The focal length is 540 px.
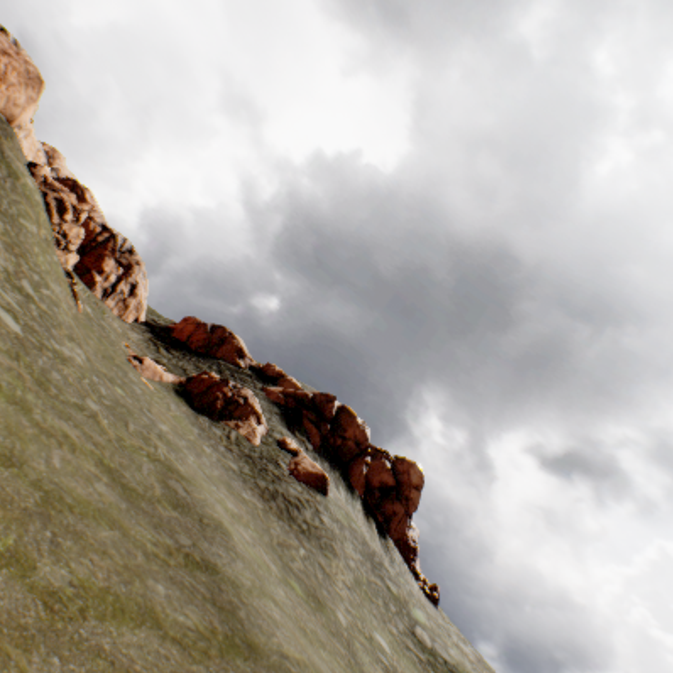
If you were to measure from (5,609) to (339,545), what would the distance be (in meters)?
23.7

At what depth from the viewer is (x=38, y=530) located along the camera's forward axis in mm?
11703

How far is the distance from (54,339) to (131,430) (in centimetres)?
488

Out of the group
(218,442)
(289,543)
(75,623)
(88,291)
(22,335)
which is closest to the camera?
(75,623)

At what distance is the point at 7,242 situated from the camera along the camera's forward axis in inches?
976

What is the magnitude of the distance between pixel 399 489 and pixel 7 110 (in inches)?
1805

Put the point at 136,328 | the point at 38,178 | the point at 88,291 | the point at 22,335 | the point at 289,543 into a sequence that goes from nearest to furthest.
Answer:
the point at 22,335 < the point at 289,543 < the point at 38,178 < the point at 88,291 < the point at 136,328

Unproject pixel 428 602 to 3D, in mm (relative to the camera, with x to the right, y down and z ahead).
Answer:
(7973, 21889, 48224)

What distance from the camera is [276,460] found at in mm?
35177

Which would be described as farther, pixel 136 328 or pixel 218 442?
pixel 136 328

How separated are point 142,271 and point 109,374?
22.1 metres

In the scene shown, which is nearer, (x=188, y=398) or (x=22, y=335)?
(x=22, y=335)

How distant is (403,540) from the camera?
54.0 metres

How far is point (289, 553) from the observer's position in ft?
84.6

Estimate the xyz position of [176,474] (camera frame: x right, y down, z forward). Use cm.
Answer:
(-583, 493, 2166)

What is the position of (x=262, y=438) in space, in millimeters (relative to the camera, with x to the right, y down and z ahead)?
(-4622, 6368, 37074)

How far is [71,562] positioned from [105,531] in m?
2.04

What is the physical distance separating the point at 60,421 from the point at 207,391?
2080 centimetres

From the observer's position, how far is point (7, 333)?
18.9 meters

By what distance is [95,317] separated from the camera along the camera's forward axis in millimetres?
35567

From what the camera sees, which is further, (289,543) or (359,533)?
(359,533)

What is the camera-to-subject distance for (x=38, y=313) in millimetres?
23209

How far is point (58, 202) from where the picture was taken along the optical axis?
117ft
